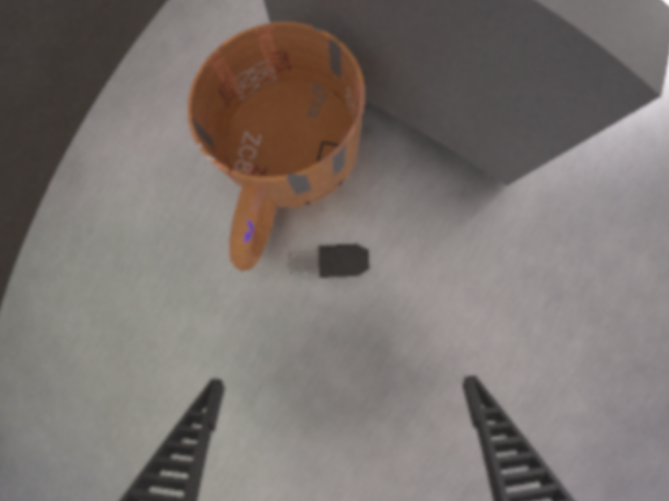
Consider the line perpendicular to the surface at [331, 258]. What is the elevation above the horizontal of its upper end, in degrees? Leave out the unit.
90
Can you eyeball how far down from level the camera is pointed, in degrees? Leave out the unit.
86
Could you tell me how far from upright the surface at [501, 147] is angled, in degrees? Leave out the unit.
0
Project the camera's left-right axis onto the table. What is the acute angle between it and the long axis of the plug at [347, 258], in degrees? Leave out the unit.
3
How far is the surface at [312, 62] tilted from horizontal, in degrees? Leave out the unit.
90
